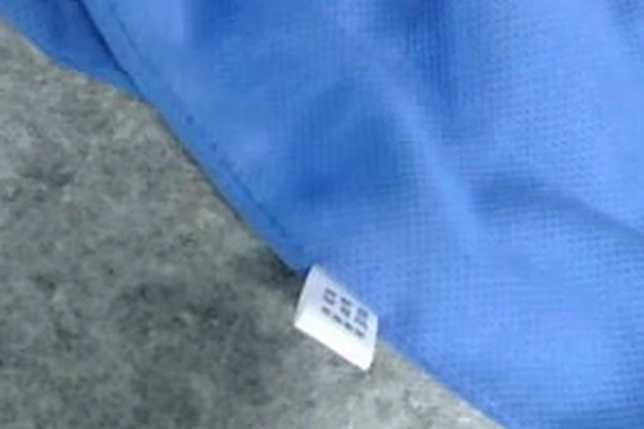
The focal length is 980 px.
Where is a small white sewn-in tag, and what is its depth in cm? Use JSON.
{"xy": [339, 317], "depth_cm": 17.1}
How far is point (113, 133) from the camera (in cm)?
18.1
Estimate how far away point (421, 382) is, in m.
0.177
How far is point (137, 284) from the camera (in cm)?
17.4
